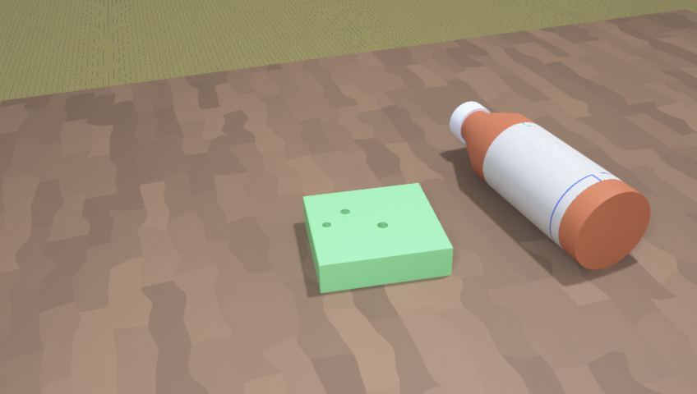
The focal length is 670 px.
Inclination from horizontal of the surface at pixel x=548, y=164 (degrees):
29
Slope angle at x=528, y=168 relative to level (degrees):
50
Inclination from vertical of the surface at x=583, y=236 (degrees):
0
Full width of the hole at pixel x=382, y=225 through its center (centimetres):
0.7
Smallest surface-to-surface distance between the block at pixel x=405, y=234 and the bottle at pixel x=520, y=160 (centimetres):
4.5
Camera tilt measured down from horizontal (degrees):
32
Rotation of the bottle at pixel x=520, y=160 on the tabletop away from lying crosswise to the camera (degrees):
68
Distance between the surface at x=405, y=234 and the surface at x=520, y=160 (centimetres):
9.0
